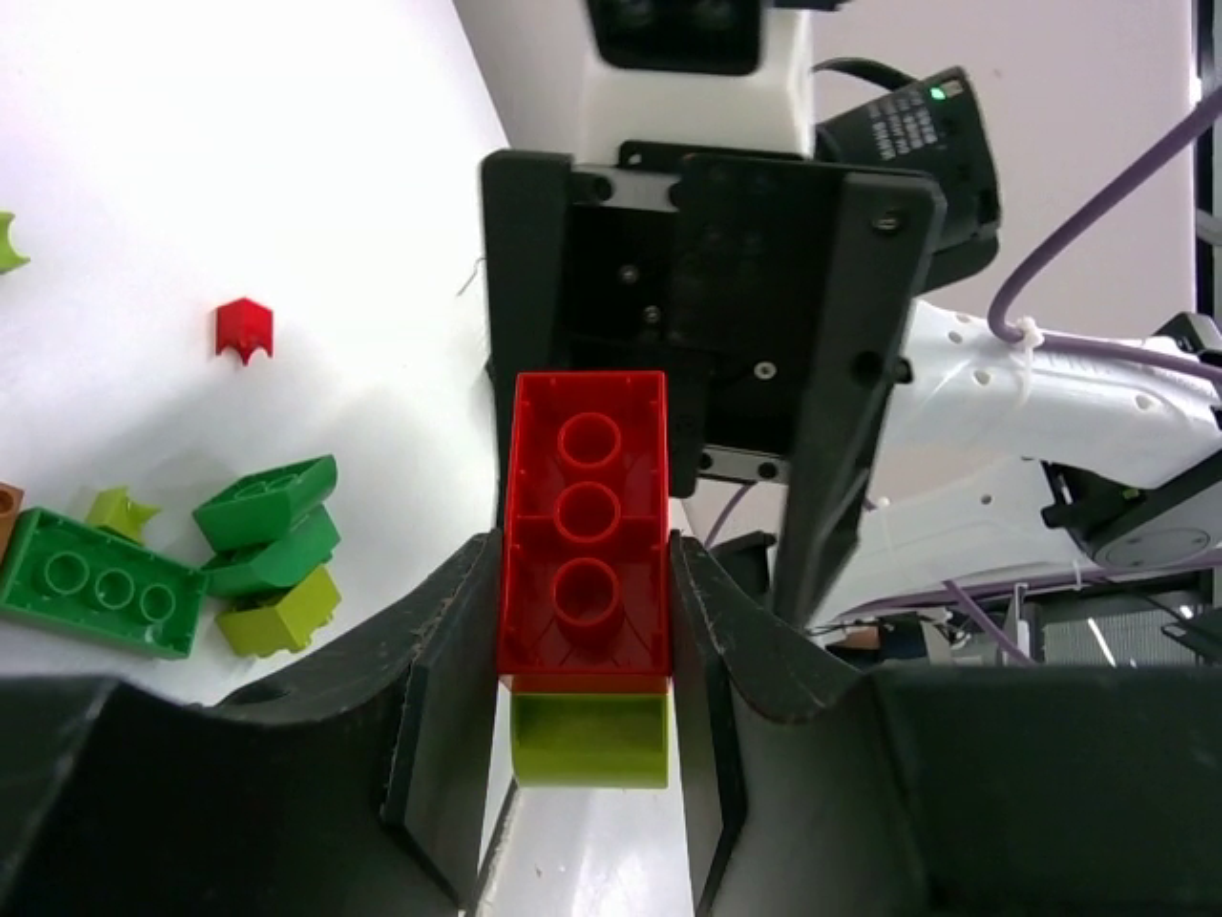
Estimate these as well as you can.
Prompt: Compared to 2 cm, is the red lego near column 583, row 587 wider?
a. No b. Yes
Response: b

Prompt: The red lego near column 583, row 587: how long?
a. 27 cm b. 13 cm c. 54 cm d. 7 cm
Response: d

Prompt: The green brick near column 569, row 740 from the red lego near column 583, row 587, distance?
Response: 3 cm

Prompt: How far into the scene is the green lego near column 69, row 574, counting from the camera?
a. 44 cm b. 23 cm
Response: b

